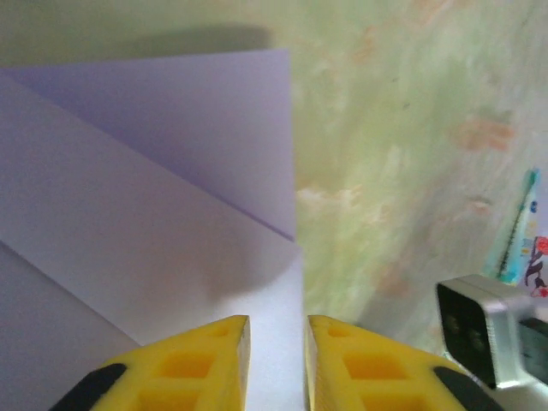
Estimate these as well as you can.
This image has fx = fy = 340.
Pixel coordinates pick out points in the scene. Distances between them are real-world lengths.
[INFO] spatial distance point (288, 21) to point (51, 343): 10.0 cm.
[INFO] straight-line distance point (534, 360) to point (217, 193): 14.6 cm.
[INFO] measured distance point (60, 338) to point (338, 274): 10.8 cm.
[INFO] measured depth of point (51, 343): 7.2 cm.
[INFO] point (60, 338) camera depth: 7.3 cm.
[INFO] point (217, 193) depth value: 9.3 cm.
